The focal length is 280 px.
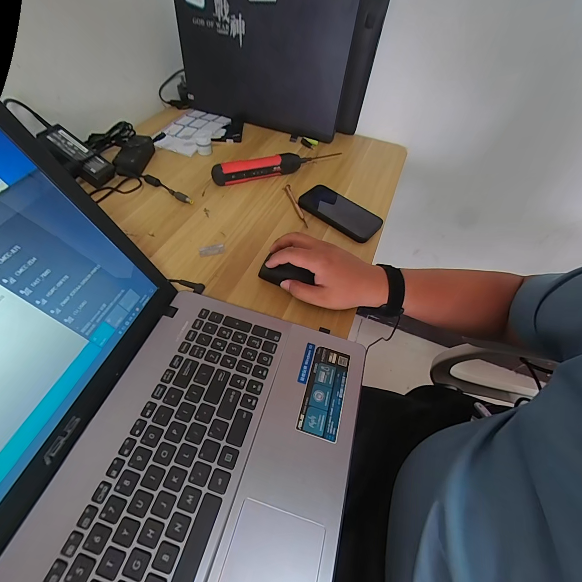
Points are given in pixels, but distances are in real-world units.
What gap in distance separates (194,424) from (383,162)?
2.050 feet

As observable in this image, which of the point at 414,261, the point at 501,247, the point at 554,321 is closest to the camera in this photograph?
the point at 554,321

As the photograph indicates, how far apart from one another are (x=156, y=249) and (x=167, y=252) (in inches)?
0.85

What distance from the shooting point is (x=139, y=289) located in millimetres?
328

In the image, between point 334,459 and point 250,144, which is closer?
point 334,459

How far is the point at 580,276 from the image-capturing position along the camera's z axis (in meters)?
0.302

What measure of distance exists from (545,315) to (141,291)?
1.487ft

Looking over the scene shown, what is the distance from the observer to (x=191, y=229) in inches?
18.30

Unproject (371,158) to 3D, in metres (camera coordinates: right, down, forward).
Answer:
(0.180, -0.296, 0.628)

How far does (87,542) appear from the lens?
22.2cm

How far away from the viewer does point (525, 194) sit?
65.1cm

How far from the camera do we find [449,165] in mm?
626

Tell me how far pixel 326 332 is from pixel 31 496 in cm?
31.2

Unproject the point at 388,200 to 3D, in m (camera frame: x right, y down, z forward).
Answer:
(0.224, -0.206, 0.643)

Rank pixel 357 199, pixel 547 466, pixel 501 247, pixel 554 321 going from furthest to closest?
1. pixel 501 247
2. pixel 357 199
3. pixel 554 321
4. pixel 547 466

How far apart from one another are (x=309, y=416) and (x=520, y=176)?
69.6cm

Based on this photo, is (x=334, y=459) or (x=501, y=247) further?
(x=501, y=247)

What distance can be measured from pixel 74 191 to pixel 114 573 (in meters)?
0.322

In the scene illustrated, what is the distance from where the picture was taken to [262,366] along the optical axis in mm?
319

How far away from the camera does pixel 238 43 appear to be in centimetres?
57.4

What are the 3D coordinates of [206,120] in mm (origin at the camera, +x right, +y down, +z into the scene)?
(-200, -404, 667)

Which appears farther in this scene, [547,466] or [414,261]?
[414,261]

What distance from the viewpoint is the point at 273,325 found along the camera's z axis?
35.1cm
